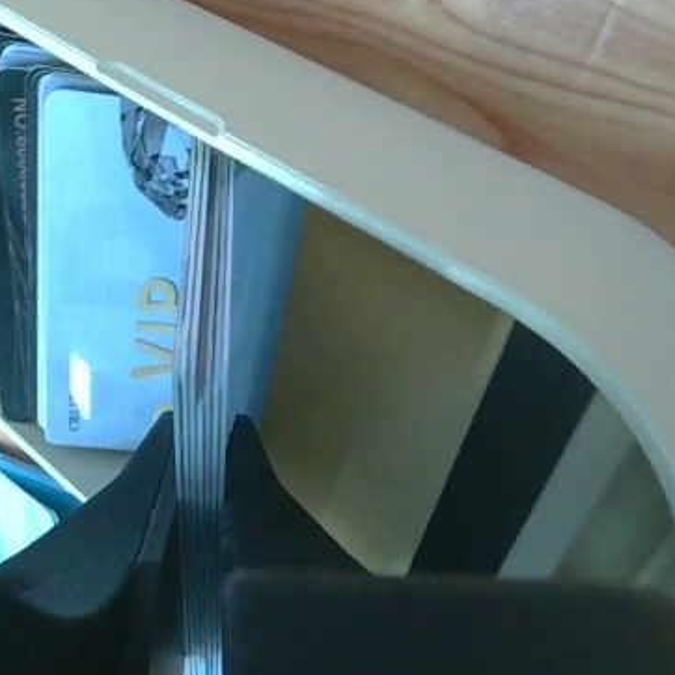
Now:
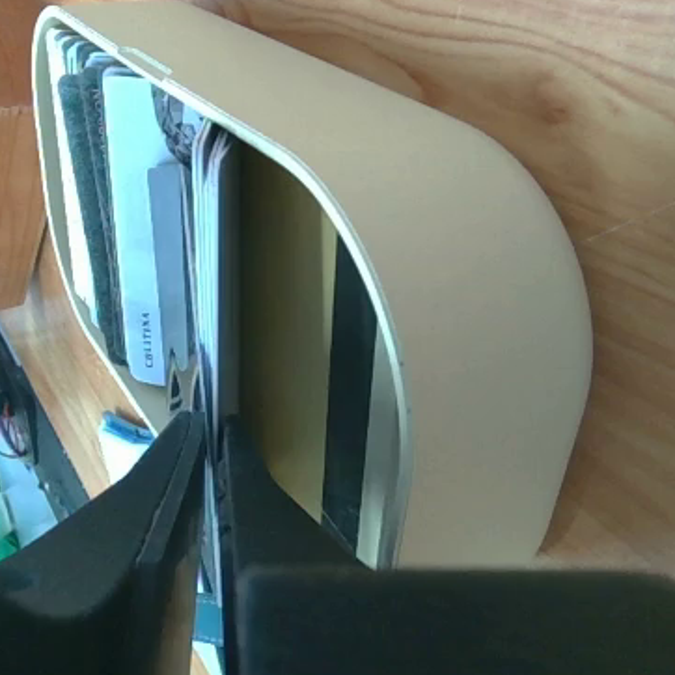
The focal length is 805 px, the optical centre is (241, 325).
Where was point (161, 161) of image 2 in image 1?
[130, 201]
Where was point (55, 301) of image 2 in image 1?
out of view
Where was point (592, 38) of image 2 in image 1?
out of view
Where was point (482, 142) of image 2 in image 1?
[649, 238]
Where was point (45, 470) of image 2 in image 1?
out of view
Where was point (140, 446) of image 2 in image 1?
out of view
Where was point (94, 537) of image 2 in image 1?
on the gripper
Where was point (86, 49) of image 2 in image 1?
out of view
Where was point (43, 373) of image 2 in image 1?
out of view
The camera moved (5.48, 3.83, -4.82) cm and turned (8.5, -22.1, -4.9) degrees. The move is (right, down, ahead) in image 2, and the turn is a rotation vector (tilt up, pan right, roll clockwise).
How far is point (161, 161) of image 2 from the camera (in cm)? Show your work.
Match in image 1: (130, 201)
Lens distortion: small
Corrected for the turn = (130, 201) rotated by (-8.5, 22.1, 4.9) degrees = (451, 326)
Shift in x = 451 - 161 = 290 px
Pixels from centre = 451 - 241 = 210 px
Depth = (focal length * move right - pixels from centre * move ahead) / shift = (805 * 5.48 - 210 * (-4.82)) / 290 = (4411.4 - (-1012.2)) / 290 = 5423.6 / 290 = 18.7 cm
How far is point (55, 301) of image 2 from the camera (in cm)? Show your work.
Match in image 1: out of view, so can't triangulate
Estimated depth: about 51.3 cm
